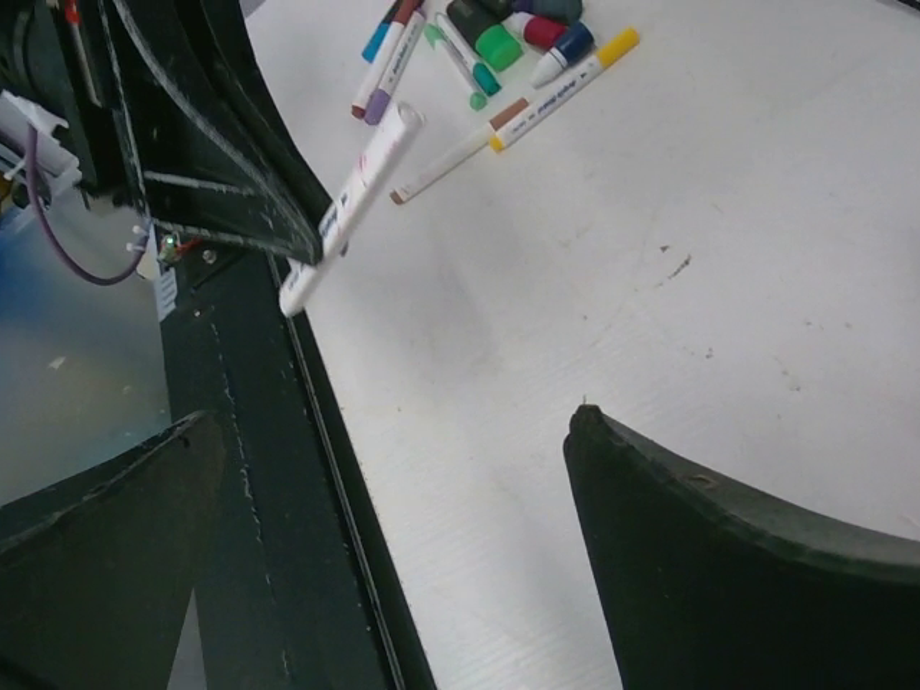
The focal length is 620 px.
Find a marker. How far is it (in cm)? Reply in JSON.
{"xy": [574, 79], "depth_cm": 43.8}
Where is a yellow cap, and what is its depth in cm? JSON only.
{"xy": [624, 42], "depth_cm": 42.5}
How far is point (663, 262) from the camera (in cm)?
35.9
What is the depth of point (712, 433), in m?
0.311
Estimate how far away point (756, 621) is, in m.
0.072
